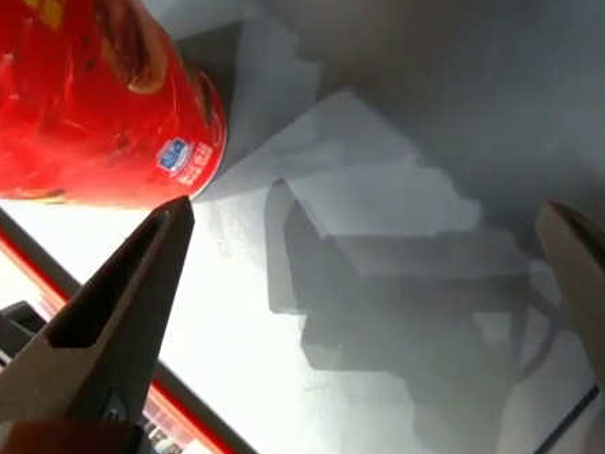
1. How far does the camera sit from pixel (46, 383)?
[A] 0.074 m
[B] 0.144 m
A
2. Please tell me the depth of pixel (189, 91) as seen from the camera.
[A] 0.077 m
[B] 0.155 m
B
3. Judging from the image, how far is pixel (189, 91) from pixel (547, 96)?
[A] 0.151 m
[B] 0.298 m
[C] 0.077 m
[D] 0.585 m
A
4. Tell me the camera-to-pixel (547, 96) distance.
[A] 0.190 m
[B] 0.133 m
A
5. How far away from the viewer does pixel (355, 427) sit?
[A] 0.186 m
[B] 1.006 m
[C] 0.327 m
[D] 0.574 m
A
